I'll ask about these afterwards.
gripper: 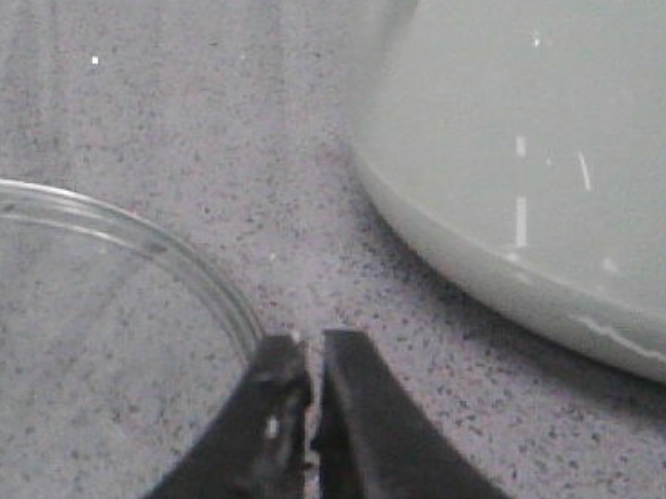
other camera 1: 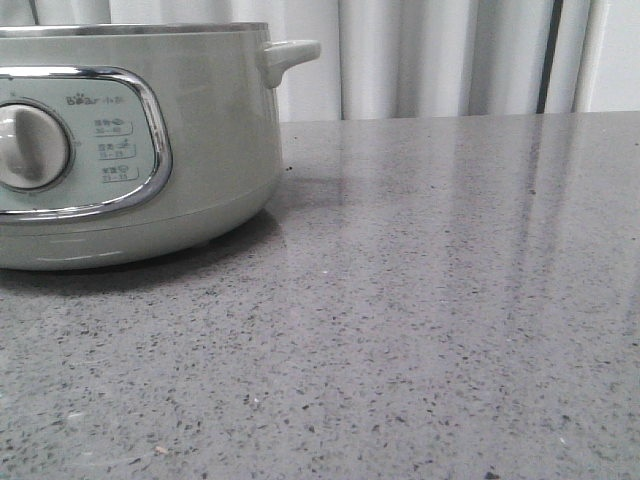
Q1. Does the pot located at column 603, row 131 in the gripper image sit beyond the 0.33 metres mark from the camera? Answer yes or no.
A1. no

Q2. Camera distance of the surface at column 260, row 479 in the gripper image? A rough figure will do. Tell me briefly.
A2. That's 0.08 metres.

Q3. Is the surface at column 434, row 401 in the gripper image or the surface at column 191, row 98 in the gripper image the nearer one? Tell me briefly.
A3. The surface at column 434, row 401 in the gripper image is nearer.

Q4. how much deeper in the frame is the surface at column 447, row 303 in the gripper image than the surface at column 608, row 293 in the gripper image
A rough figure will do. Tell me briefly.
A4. The surface at column 447, row 303 in the gripper image is 0.07 metres farther back.

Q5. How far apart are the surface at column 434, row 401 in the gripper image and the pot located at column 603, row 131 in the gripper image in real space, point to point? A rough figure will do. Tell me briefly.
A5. Just about 0.08 metres.

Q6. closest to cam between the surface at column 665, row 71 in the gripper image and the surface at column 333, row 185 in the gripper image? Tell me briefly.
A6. The surface at column 665, row 71 in the gripper image is nearer the lens.

